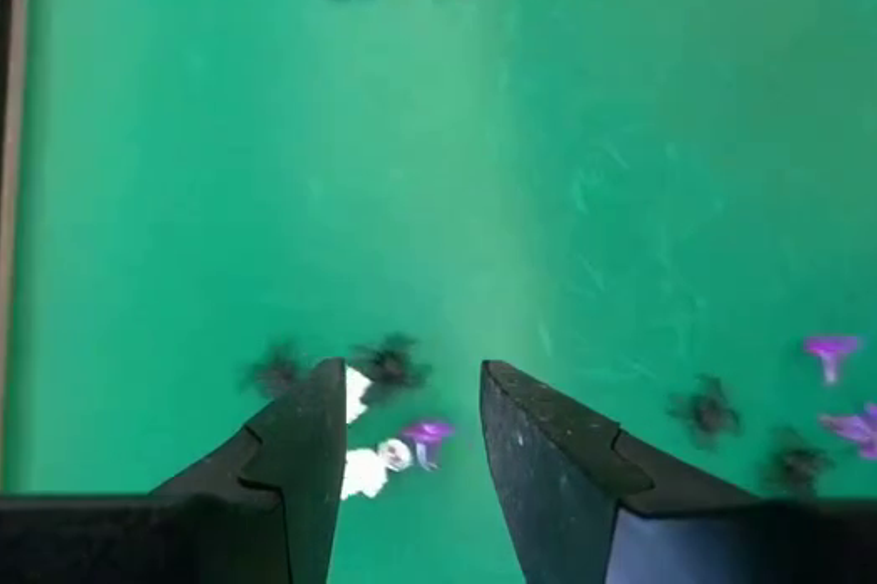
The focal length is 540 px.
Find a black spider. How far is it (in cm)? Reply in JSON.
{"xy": [705, 410], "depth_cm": 24.8}
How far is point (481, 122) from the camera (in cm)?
25.6
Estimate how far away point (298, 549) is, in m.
0.065
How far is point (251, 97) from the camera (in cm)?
25.3
